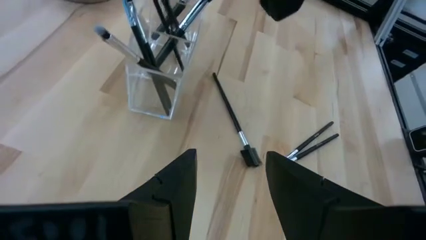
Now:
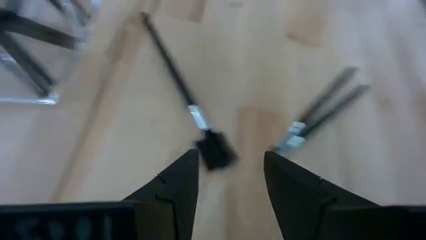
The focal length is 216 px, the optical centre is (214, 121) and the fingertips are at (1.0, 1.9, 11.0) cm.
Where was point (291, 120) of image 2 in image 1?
[292, 147]
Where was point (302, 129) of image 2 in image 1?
[297, 153]
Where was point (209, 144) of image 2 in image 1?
[247, 153]
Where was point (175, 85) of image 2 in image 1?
[230, 117]
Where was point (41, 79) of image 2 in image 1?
[166, 105]
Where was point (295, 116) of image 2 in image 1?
[294, 146]
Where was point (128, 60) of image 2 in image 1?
[205, 99]
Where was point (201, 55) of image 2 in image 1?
[244, 102]
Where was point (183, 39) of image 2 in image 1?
[234, 91]
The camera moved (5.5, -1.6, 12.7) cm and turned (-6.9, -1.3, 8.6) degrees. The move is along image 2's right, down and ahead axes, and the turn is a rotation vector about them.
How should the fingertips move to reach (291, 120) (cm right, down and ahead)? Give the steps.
In image 1: (292, 147)
Lens distortion: small
With the camera's turn undone = (292, 147) rotated by (6.9, 1.3, -8.6) degrees = (298, 109)
Disparity in y = 109 - 120 = -11 px
Pixels from centre = 109 - 121 = -12 px
Depth = (focal length * move down - pixels from centre * move ahead) / disparity = (216 * (-1.6) - (-12) * 12.7) / (-11) = (-345.6 - (-152.4)) / (-11) = -193.2 / (-11) = 17.6 cm
Right of the camera = (x - centre x) * depth / focal length = (291 - 214) * 17.6 / 216 = 6.3 cm
Down from the camera = (y - centre y) * depth / focal length = (120 - 121) * 17.6 / 216 = -0.1 cm
From the fingertips = (right, down, depth) - fingertips = (6.3, -0.1, 17.6) - (1.0, 1.9, 11.0) = (5.3, -2.0, 6.6) cm
Between the fingers? no
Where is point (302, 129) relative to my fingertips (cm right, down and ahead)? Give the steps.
In image 1: (297, 153)
Lens distortion: small
With the camera's turn undone = (297, 153) rotated by (6.9, 1.3, -8.6) degrees = (304, 114)
Disparity in y = 114 - 129 = -15 px
Pixels from centre = 114 - 121 = -7 px
Depth = (focal length * move down - pixels from centre * move ahead) / disparity = (216 * (-1.6) - (-7) * 12.7) / (-15) = (-345.6 - (-88.9)) / (-15) = -256.7 / (-15) = 17.1 cm
Right of the camera = (x - centre x) * depth / focal length = (302 - 214) * 17.1 / 216 = 7.0 cm
Down from the camera = (y - centre y) * depth / focal length = (129 - 121) * 17.1 / 216 = 0.6 cm
From the fingertips = (right, down, depth) - fingertips = (7.0, 0.6, 17.1) - (1.0, 1.9, 11.0) = (6.0, -1.3, 6.1) cm
Between the fingers? no
